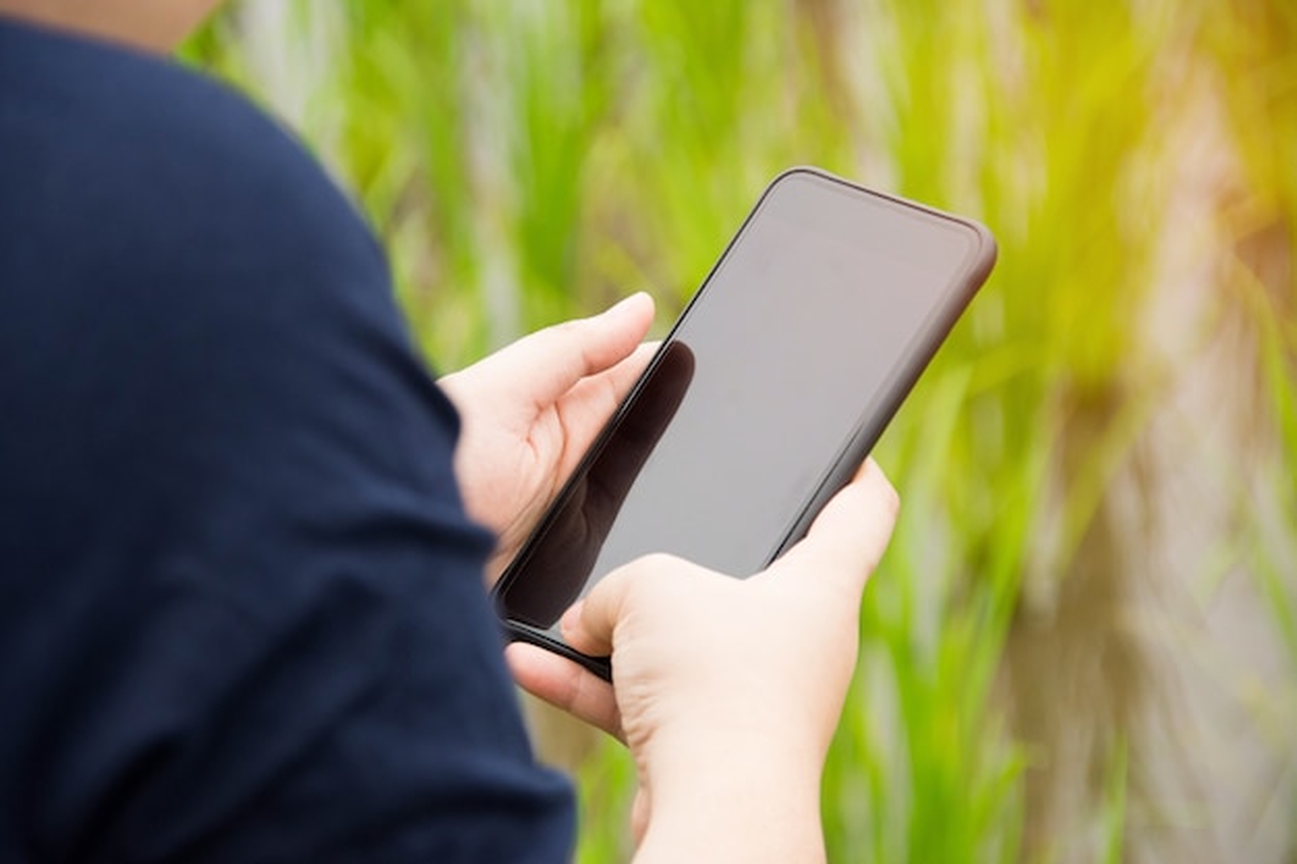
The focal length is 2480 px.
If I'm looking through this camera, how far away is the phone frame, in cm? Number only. 61.6
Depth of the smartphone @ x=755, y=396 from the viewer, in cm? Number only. 64.1
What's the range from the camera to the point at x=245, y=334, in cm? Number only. 39.6
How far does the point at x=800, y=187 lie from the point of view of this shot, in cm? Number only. 66.9
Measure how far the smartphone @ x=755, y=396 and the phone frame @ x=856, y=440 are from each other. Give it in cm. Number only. 3.6
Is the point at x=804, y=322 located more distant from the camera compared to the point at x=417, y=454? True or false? True.
